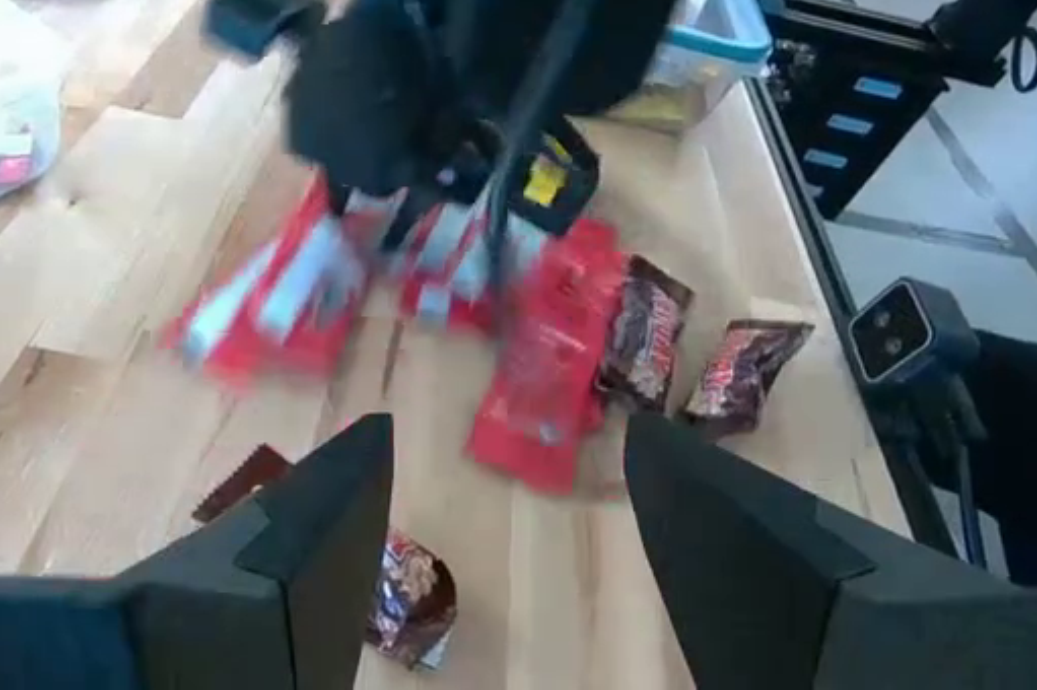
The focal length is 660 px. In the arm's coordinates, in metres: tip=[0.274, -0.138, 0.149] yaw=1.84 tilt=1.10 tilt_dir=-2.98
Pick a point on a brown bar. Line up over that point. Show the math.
Brown bar: pixel (404, 599)
Spot straight below the gripper: below the picture
Error right in the picture ≈ 0.001 m
Error up in the picture ≈ 0.024 m
Picture right, in the arm's axes = (cos(yaw), sin(yaw)) = (cos(1.84), sin(1.84)) = (-0.266, 0.964)
Picture up, in the arm's axes = (-sin(yaw), cos(yaw)) = (-0.964, -0.266)
Move = error right · picture right + error up · picture up = 0.001 · (-0.266, 0.964) + 0.024 · (-0.964, -0.266) = (-0.023, -0.005) m
Target = tip + move = (0.274, -0.138) + (-0.023, -0.005) = (0.251, -0.143) m
Distance to move = √((-0.023)² + (-0.005)²) = 0.024 m
Lined up already (within 0.02 m)? 0.024 ≥ 0.02, so no
